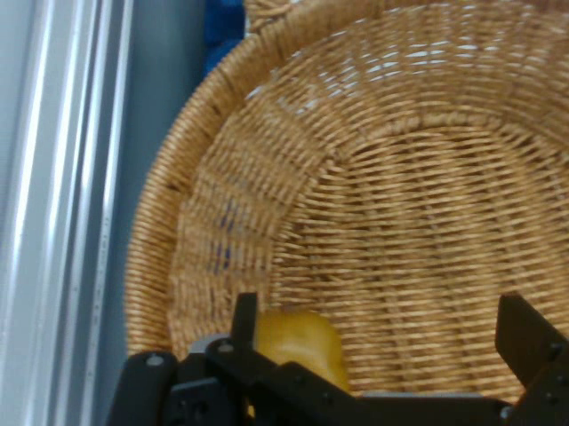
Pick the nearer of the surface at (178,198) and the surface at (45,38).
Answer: The surface at (178,198)
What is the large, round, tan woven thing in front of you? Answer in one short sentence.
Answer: It is a wicker basket.
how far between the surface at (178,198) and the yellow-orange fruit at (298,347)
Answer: 88 mm
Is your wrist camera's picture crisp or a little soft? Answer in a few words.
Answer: A little soft and blurry.
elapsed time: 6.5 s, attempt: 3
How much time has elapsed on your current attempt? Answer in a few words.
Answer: 6.5 seconds
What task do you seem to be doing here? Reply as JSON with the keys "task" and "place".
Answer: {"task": "picking up or placing an object", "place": "wicker basket"}
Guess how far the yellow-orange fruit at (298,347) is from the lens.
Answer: 219 mm
